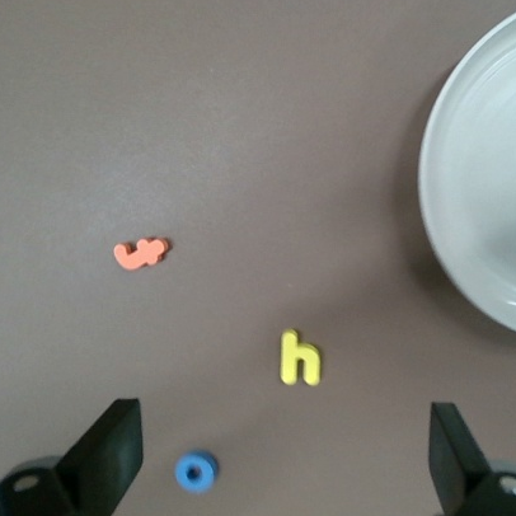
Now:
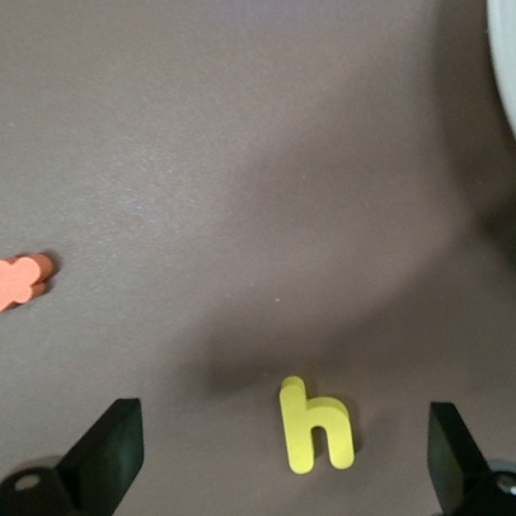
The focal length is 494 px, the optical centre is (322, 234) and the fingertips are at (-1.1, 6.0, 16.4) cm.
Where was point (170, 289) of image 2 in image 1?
[232, 269]
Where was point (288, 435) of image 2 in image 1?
[283, 361]
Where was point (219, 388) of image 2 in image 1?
[249, 329]
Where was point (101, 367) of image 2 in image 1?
[187, 309]
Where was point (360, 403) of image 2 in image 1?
[327, 351]
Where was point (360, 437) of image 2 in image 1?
[324, 371]
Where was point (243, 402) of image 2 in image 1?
[261, 339]
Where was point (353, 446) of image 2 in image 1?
[320, 374]
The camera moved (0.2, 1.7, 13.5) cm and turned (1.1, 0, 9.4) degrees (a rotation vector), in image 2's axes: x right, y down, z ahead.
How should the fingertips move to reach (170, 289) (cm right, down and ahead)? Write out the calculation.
Same point in image 1: (232, 269)
Lens distortion: small
With the camera's turn undone = (232, 269) rotated by (-1.1, 0, -9.4) degrees = (240, 293)
Disparity in x = 240 - 170 = 70 px
Pixels from centre = 240 - 322 = -82 px
Depth = (focal length × move right - pixels from centre × move ahead) / disparity = (494 × 0.2 - (-82) × 13.5) / 70 = (98.8 - (-1107)) / 70 = 1205.8 / 70 = 17.2 cm
Right of the camera = (x - centre x) × depth / focal length = (170 - 322) × 17.2 / 494 = -5.3 cm
Down from the camera = (y - centre y) × depth / focal length = (289 - 234) × 17.2 / 494 = 1.9 cm
From the fingertips = (right, down, depth) - fingertips = (-5.3, 1.9, 17.2) - (-1.1, 6.0, 16.4) = (-4.2, -4.1, 0.8) cm
Between the fingers? no
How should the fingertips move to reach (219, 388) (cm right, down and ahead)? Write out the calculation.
Same point in image 1: (249, 329)
Lens distortion: small
With the camera's turn undone = (249, 329) rotated by (-1.1, 0, -9.4) degrees = (266, 350)
Disparity in x = 266 - 219 = 47 px
Pixels from centre = 266 - 322 = -56 px
Depth = (focal length × move right - pixels from centre × move ahead) / disparity = (494 × 0.2 - (-56) × 13.5) / 47 = (98.8 - (-756)) / 47 = 854.8 / 47 = 18.2 cm
Right of the camera = (x - centre x) × depth / focal length = (219 - 322) × 18.2 / 494 = -3.8 cm
Down from the camera = (y - centre y) × depth / focal length = (388 - 234) × 18.2 / 494 = 5.7 cm
From the fingertips = (right, down, depth) - fingertips = (-3.8, 5.7, 18.2) - (-1.1, 6.0, 16.4) = (-2.7, -0.3, 1.8) cm
Between the fingers? no
